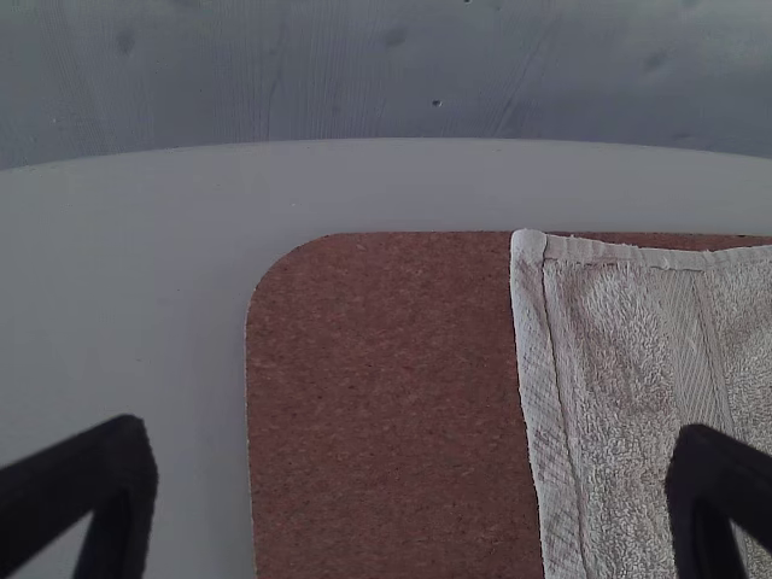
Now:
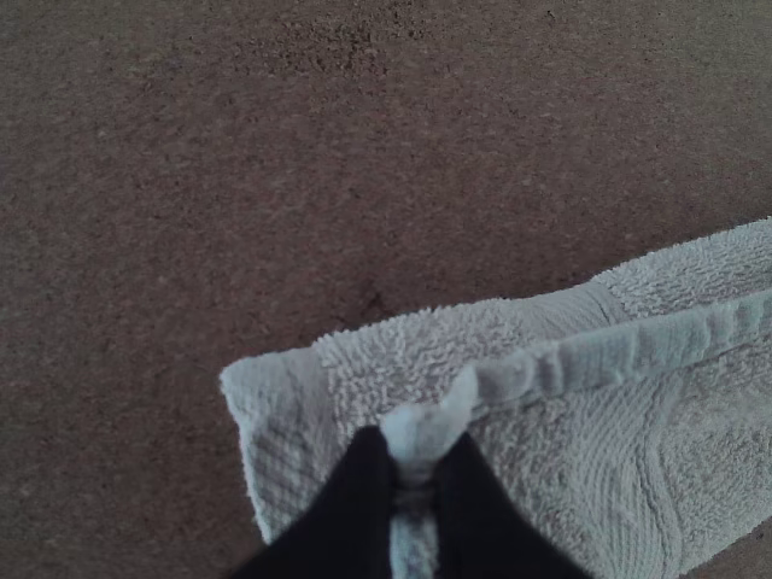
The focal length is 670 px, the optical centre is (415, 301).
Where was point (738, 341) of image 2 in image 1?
out of view
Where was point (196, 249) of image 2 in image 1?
out of view
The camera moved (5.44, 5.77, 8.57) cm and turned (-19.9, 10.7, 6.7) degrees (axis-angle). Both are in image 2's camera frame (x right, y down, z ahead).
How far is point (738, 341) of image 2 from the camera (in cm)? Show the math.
Same point in image 1: out of view, so can't triangulate
Estimated depth ≈ 18.6 cm
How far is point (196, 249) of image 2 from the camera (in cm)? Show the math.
Same point in image 1: out of view, so can't triangulate
Estimated depth ≈ 14.2 cm
